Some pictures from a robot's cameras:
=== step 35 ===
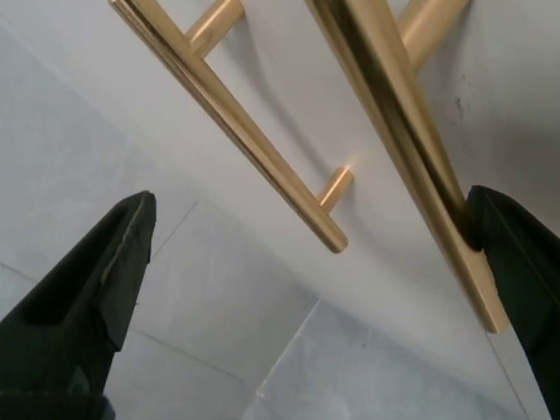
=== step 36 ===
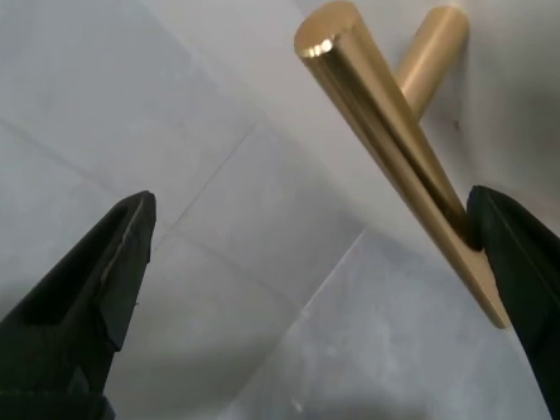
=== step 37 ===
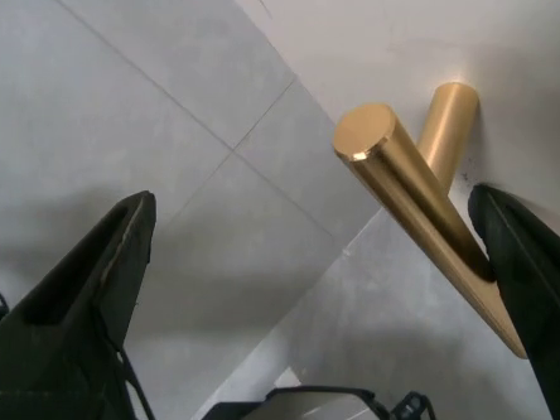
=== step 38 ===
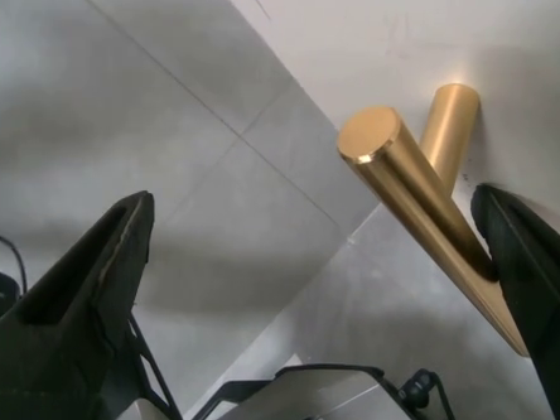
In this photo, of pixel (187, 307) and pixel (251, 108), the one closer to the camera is pixel (251, 108).
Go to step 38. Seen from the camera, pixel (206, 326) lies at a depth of 88.1 centimetres.
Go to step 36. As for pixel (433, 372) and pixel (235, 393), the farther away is pixel (235, 393).
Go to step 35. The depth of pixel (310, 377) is 78.7 centimetres.
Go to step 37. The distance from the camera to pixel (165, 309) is 77.0 centimetres.
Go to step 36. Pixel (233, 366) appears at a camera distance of 83.8 centimetres.
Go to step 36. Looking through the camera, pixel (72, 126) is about 49.0 centimetres away.
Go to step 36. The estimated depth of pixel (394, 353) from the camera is 73.8 centimetres.
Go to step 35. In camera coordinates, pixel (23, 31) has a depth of 39.3 centimetres.
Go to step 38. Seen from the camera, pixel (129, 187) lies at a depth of 62.7 centimetres.
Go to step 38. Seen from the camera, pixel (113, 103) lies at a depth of 54.8 centimetres.
